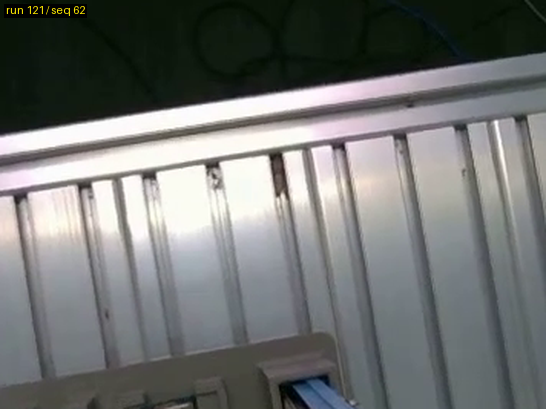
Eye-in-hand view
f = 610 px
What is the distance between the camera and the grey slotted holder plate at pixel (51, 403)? 34.3 cm
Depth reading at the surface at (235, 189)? 38.1 cm
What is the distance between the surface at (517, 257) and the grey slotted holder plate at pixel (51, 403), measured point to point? 30.4 cm
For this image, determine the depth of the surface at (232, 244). 37.8 cm
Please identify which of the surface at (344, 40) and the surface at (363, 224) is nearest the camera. The surface at (363, 224)
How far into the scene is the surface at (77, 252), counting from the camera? 36.5 cm
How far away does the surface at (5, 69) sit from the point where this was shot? 119.9 cm
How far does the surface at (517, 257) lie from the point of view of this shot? 40.0 cm
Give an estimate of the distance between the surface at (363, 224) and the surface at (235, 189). 8.4 cm
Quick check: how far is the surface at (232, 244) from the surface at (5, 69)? 101.0 cm
